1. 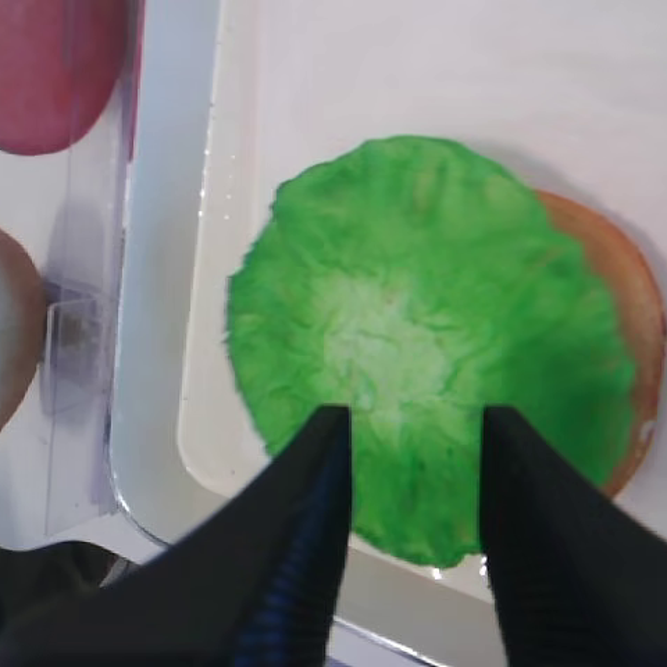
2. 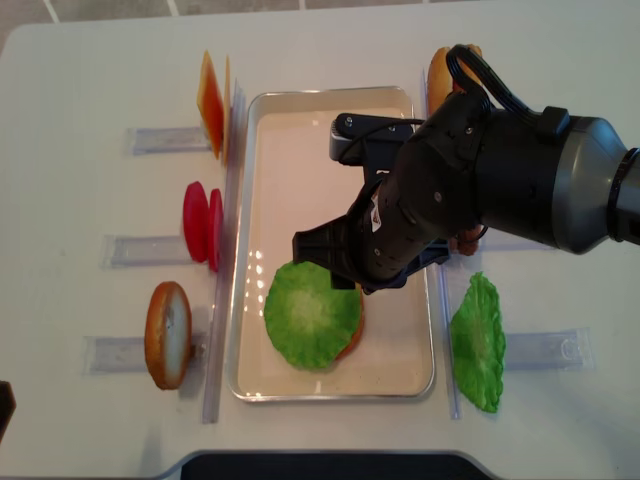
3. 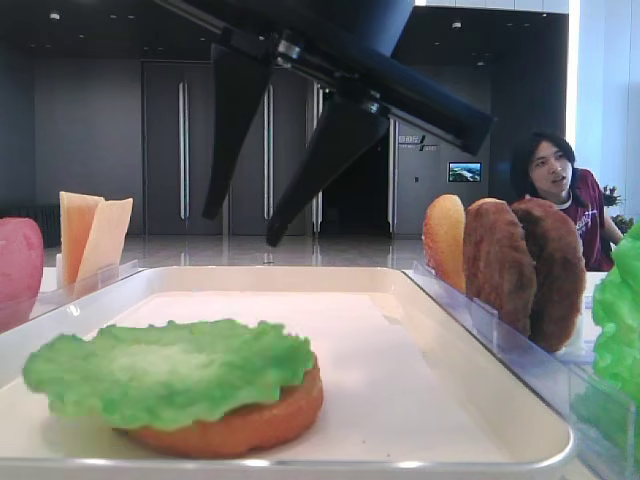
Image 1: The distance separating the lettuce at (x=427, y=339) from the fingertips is 7.2cm.
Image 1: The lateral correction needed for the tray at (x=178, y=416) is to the left.
